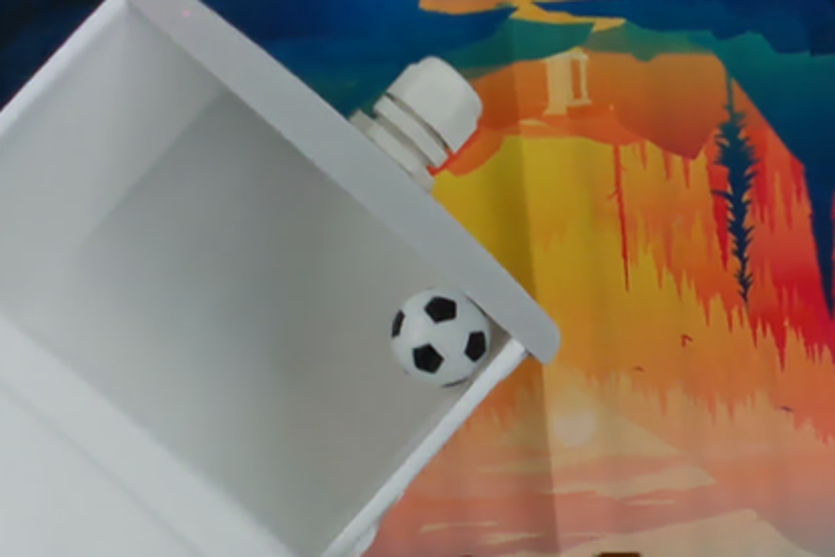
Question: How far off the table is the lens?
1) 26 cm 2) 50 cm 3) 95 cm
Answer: 2

